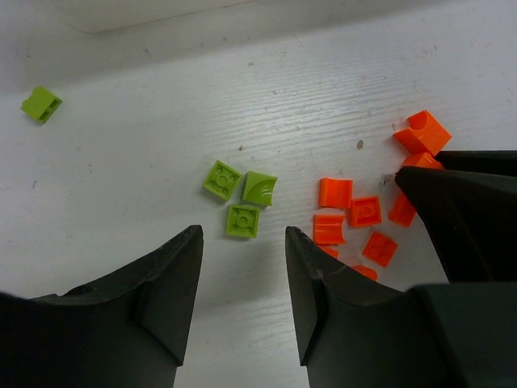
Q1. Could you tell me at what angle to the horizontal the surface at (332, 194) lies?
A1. 4 degrees

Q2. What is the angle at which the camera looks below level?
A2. 83 degrees

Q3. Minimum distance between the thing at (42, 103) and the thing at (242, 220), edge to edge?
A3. 4 inches

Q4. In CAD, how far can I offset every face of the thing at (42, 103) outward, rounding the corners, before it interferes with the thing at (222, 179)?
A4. 3 inches

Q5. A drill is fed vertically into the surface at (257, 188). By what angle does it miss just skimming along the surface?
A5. 73 degrees

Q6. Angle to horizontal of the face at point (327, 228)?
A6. 5 degrees

